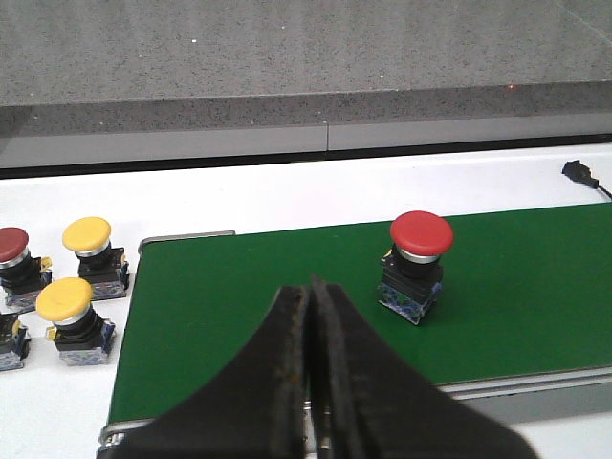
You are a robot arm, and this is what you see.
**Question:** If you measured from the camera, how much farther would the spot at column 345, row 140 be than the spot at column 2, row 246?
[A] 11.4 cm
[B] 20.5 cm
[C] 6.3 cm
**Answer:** [B] 20.5 cm

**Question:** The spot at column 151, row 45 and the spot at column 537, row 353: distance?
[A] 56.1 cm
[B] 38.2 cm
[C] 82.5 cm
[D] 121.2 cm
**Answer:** [A] 56.1 cm

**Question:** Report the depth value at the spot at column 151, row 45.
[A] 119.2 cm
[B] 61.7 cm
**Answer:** [B] 61.7 cm

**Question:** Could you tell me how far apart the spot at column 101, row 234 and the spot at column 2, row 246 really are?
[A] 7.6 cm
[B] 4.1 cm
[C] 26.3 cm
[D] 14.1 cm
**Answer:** [A] 7.6 cm

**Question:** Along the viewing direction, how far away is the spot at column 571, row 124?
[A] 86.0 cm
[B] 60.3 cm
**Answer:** [B] 60.3 cm

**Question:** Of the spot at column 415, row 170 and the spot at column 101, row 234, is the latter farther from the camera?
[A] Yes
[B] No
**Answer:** [B] No

